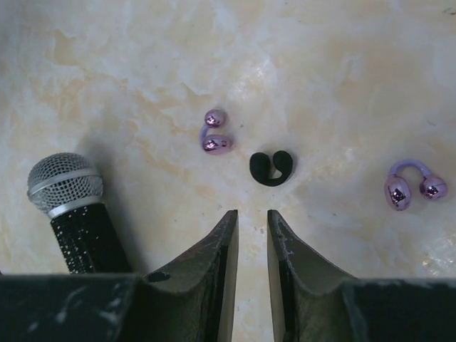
Question: If the frame stays fixed, which way must the picture move to put the microphone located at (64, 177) in the centre, left or right?
Answer: right

Question: If the microphone were knocked directly away from the black earbud located at (259, 158), would it slide toward the left or right edge of the picture?
Answer: left

